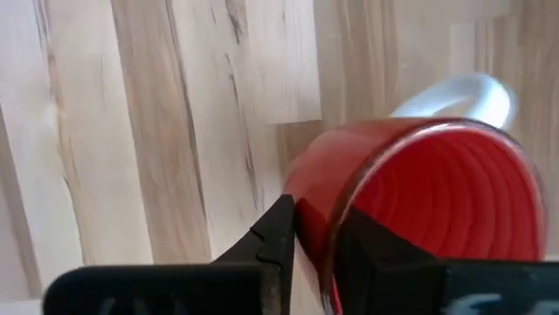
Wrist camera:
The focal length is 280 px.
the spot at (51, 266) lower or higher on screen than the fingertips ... lower
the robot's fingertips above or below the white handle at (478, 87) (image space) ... below
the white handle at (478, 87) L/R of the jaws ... right
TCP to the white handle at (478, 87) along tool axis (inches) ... 4
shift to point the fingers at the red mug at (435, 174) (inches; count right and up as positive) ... 2, 0
